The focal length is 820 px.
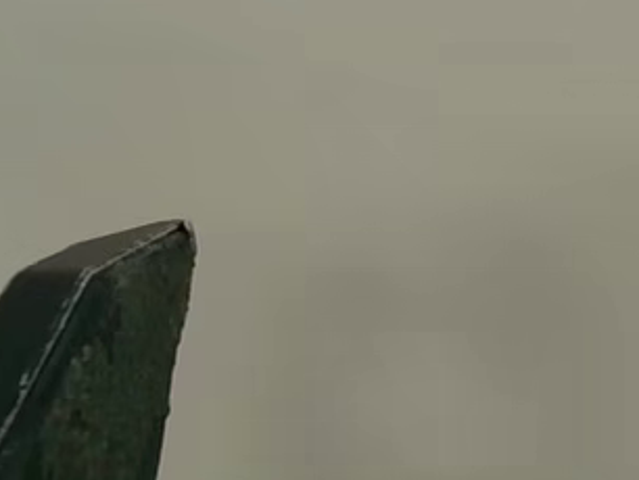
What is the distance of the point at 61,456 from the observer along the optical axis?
0.213 feet

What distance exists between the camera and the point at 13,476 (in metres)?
0.059

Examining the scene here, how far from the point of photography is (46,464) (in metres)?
0.063

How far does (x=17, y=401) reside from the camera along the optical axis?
0.061 meters

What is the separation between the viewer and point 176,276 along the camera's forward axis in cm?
9.6
